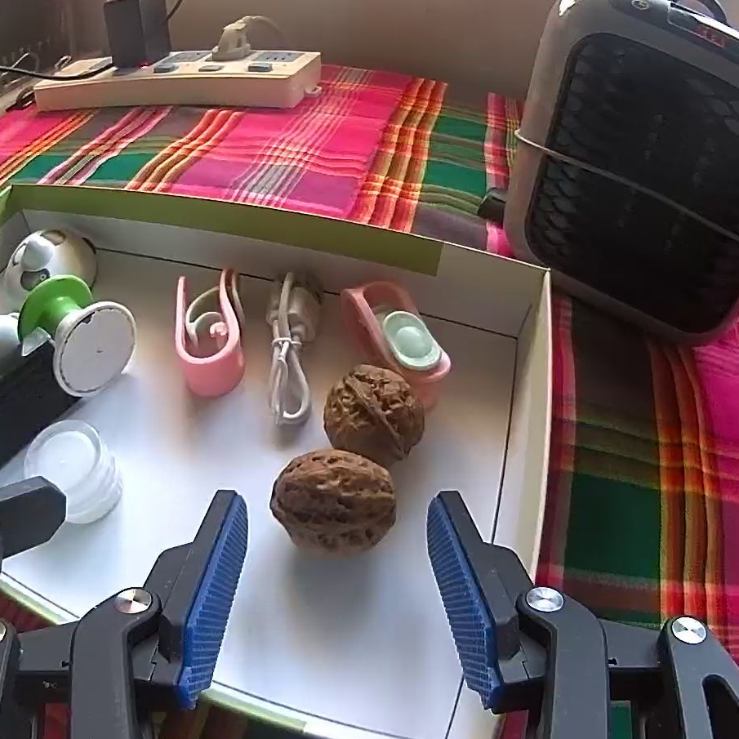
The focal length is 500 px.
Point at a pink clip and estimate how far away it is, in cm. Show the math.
Position in the image: (207, 336)
Edge pixels: (174, 336), (240, 331)
Size in pixels = √((240 - 174)² + (336 - 331)²) = 66 px
Physical size ≈ 2.2 cm
Distance = focal length · physical size / size in pixels = 500 · 2.2 / 66 = 16.7 cm
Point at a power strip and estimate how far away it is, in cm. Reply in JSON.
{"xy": [189, 78], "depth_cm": 31.1}
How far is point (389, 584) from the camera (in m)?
0.127
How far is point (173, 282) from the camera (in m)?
0.195
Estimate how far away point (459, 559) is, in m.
0.089
